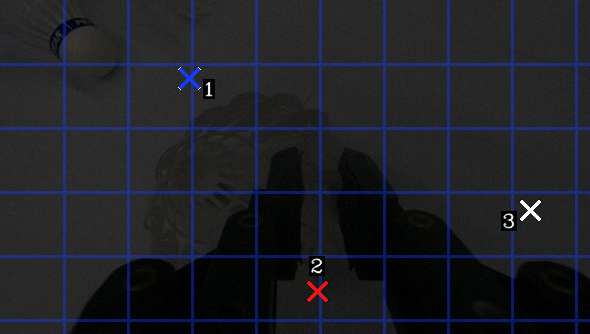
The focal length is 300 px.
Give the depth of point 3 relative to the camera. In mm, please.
123 millimetres.
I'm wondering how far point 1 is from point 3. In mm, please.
170 millimetres.
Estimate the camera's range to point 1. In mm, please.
161 millimetres.
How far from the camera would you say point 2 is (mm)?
122 millimetres.
